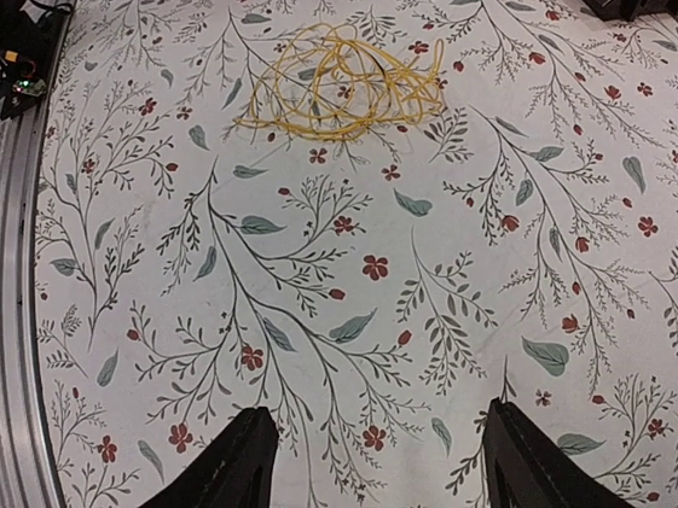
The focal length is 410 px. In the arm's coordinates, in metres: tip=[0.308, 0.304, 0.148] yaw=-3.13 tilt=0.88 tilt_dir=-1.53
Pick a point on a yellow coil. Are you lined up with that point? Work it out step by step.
Yellow coil: at (334, 86)
Going straight down, the gripper lands at: (387, 410)
Gap right in the image ≈ -0.034 m
Gap up in the image ≈ 0.239 m
Image right, in the arm's axes = (cos(yaw), sin(yaw)) = (cos(-3.13), sin(-3.13)) = (-1.000, -0.012)
Image up, in the arm's axes = (-sin(yaw), cos(yaw)) = (0.012, -1.000)
Move = gap right * image right + gap up * image up = -0.034 * (-1.000, -0.012) + 0.239 * (0.012, -1.000) = (0.037, -0.239) m
Target = tip + move = (0.308, 0.304) + (0.037, -0.239) = (0.345, 0.065) m
Length of the move = sqrt(0.037^2 + (-0.239)^2) = 0.242 m
Lined up (within 0.02 m)? 0.242 >= 0.02, so no
